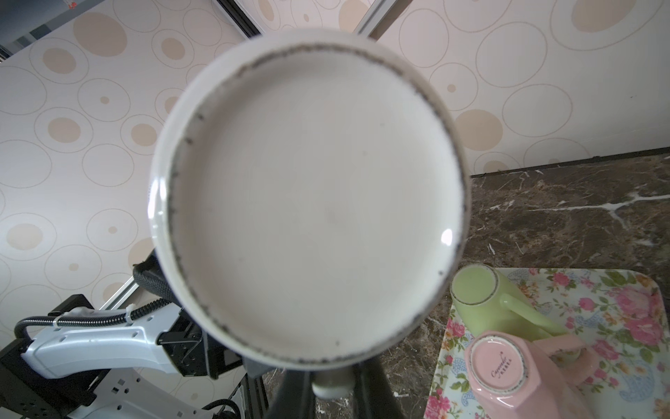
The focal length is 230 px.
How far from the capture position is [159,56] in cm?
65.0

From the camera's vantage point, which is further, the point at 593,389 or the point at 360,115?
the point at 593,389

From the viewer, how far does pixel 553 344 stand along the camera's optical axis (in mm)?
223

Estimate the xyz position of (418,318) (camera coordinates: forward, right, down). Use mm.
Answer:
(63, 23, 28)

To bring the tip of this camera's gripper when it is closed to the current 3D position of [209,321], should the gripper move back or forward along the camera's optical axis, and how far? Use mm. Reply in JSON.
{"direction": "back", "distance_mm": 41}

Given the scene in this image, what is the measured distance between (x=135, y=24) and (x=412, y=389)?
1004 mm

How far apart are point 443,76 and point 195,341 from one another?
599 millimetres

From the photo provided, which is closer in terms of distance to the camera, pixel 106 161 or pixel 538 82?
pixel 538 82

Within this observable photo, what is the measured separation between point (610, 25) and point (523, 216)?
26.7 centimetres

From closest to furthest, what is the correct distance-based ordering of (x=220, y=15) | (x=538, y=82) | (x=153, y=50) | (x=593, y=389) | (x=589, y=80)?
(x=593, y=389)
(x=589, y=80)
(x=538, y=82)
(x=153, y=50)
(x=220, y=15)

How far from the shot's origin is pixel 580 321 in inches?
10.93

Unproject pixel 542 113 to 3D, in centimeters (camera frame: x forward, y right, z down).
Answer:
(43.2, 38.7, -16.2)

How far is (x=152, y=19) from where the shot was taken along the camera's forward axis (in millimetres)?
639

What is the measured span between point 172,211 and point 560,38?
0.534 metres

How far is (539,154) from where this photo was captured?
0.485 m

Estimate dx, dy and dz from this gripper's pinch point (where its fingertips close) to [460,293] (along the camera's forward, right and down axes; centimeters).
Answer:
(19.7, 15.7, 4.9)

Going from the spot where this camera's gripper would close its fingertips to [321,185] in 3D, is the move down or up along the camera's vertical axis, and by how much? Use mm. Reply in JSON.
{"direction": "up", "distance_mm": 55}

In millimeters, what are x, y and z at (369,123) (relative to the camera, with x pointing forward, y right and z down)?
(53, 8, -18)

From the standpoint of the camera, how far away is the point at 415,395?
35.8cm

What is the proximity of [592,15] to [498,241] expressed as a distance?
322 mm

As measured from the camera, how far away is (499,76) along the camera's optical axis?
43.4 cm

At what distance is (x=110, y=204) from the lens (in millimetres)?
606

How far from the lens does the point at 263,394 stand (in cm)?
61.7

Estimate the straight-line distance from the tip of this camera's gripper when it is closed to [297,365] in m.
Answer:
0.040

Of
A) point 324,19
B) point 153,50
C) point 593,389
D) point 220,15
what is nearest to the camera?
point 593,389

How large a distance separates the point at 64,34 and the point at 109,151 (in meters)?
0.264

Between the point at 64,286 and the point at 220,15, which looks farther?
the point at 220,15
